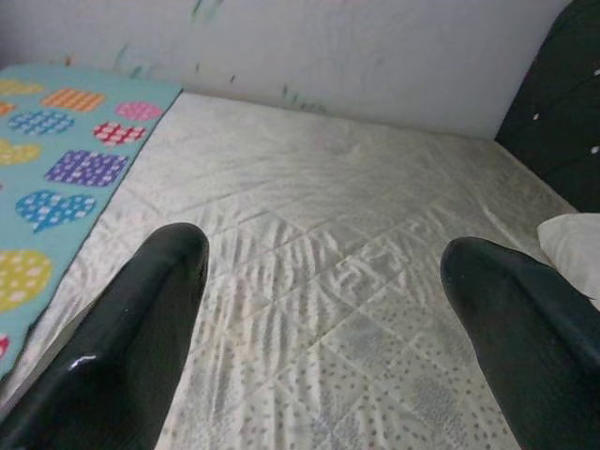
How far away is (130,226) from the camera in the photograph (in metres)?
0.684

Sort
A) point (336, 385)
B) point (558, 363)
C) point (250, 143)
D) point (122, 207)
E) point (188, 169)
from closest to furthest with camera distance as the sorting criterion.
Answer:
1. point (558, 363)
2. point (336, 385)
3. point (122, 207)
4. point (188, 169)
5. point (250, 143)

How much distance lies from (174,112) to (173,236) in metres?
1.116

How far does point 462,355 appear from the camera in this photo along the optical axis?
23.48 inches

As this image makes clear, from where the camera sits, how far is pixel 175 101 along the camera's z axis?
1.160m

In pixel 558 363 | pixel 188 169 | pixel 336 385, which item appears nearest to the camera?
pixel 558 363

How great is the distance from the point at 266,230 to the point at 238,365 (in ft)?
0.987

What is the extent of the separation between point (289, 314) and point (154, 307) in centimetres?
53.8

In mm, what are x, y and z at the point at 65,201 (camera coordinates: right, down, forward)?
(-436, -47, 699)

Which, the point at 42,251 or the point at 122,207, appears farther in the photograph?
the point at 122,207

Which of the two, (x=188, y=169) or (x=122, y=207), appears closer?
(x=122, y=207)

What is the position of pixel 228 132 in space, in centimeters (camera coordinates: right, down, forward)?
(-20.8, -26.2, 106.7)

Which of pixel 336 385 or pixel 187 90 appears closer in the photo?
pixel 336 385

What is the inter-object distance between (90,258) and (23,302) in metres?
0.111

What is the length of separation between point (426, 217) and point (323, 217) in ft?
0.865

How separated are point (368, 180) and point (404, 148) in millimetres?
305

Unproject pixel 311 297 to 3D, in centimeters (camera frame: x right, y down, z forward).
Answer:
(1.5, 11.7, 62.9)

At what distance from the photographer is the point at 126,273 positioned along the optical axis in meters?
0.075

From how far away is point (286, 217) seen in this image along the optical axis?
2.606 feet

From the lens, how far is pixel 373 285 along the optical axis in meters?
0.683

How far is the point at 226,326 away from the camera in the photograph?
0.552m

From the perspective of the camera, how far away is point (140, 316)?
6.4 centimetres

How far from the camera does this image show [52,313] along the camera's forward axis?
51.7cm
